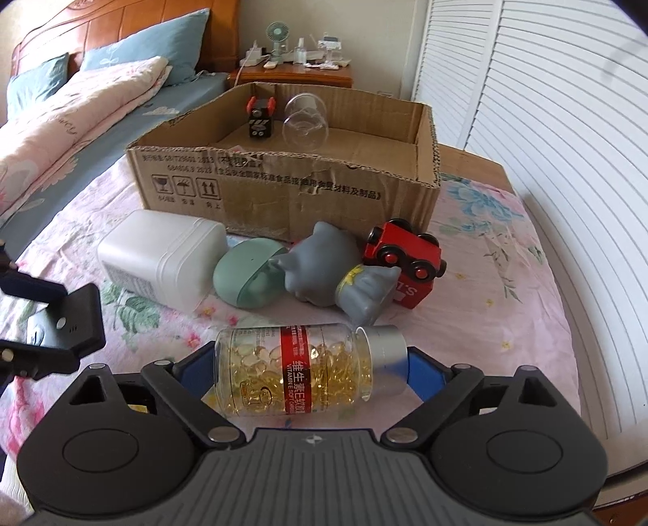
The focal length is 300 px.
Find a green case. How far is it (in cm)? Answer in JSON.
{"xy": [247, 275], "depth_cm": 19.1}
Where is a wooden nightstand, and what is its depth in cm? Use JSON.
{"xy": [292, 75], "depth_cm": 93.9}
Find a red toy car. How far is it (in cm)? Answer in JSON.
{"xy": [405, 253], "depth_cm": 17.1}
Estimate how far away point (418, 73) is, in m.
1.132
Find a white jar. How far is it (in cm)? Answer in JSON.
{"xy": [162, 263], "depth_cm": 16.7}
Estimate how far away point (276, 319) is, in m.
0.193
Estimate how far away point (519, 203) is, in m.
0.319
